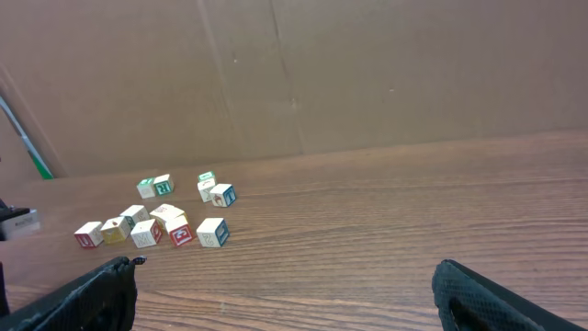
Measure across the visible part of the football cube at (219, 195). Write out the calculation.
True size ≈ 4.1 cm
Endpoints: (211, 195), (235, 195)
Size in pixels = 235 - 211 = 24 px
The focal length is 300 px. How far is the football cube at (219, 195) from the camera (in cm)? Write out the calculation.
Depth = focal length * true size / size in pixels = 300 * 4.1 / 24 = 51.2 cm
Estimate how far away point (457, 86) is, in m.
0.53
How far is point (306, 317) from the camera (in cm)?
29.2
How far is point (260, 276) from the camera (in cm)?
35.5
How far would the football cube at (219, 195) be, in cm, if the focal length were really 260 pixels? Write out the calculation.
Depth = focal length * true size / size in pixels = 260 * 4.1 / 24 = 44.4 cm
